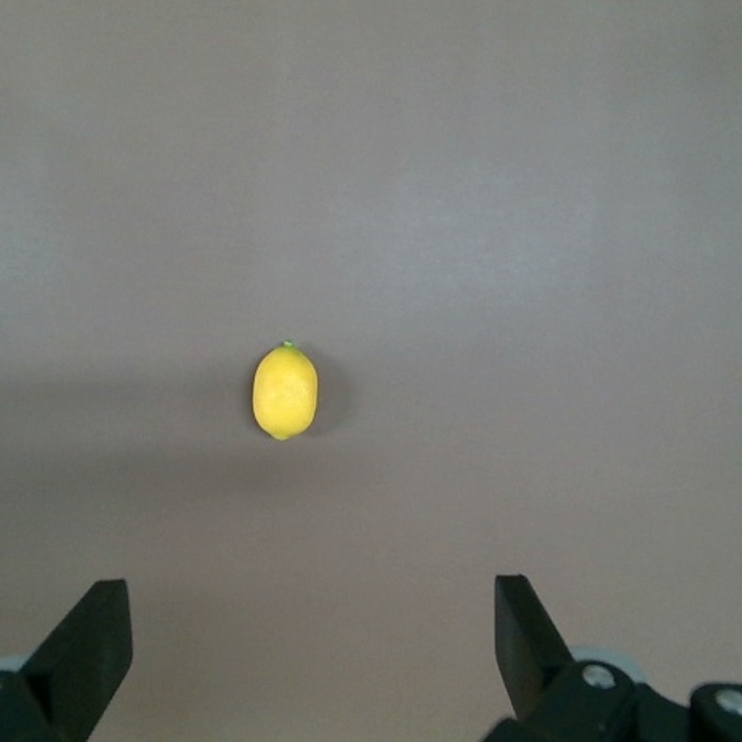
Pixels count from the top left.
the yellow lemon L/R:
Left
the yellow lemon distance along gripper axis:
0.414 m
